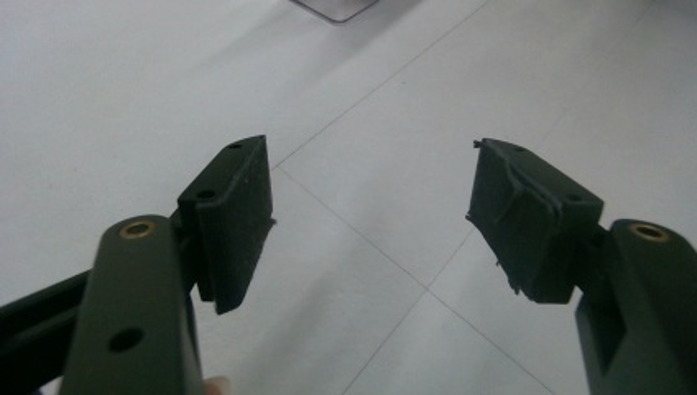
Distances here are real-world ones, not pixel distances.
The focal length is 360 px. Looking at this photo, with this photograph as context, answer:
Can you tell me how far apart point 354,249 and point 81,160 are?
0.472ft

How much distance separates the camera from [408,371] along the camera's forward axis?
133 mm

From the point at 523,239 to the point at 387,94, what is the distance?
5.61 inches

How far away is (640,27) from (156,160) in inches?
13.13

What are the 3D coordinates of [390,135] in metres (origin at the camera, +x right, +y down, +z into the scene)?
(0.023, -0.033, 0.193)

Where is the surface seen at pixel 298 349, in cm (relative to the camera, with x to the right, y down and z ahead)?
(-1.9, 5.8, 13.6)

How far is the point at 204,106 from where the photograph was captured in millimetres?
201

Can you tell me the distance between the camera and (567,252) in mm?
79

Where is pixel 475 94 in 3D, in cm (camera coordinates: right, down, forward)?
(7.6, -6.1, 21.2)

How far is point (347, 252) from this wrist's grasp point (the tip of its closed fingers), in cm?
5.8

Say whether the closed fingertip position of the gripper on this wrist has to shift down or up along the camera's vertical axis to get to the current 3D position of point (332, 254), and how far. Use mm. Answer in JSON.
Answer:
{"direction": "down", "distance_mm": 29}

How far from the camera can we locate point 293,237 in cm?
16.0

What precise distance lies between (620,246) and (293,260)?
116 mm

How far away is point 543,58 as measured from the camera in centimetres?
23.3

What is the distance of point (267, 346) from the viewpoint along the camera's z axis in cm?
13.6

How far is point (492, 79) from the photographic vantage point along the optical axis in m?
0.219

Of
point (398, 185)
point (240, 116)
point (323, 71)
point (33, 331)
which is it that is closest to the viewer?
point (33, 331)

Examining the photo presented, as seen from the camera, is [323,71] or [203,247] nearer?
[203,247]

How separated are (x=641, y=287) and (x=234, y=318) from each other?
0.422ft

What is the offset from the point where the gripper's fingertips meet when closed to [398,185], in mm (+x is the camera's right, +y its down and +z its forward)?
(20, -2, 70)

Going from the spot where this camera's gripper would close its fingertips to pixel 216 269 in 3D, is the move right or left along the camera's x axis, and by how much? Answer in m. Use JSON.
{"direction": "left", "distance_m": 0.035}

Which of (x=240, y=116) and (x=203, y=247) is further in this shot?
(x=240, y=116)

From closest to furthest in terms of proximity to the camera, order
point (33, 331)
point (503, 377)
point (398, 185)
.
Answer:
point (33, 331), point (503, 377), point (398, 185)

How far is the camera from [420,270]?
15.4cm

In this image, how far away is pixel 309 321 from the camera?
141 millimetres

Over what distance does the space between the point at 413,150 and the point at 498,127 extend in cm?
5.3

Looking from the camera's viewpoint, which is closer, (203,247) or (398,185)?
(203,247)
